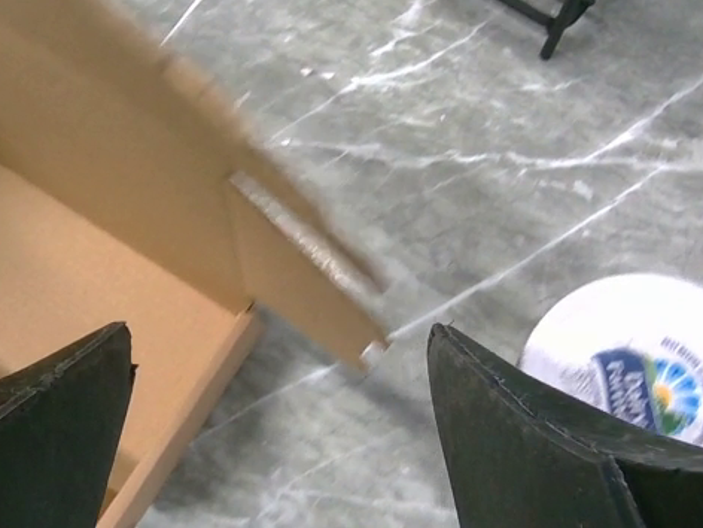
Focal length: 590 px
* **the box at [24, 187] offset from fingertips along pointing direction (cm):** 12
